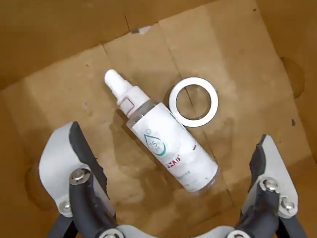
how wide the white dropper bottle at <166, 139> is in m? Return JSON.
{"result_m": 0.038}
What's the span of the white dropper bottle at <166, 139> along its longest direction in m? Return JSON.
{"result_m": 0.141}
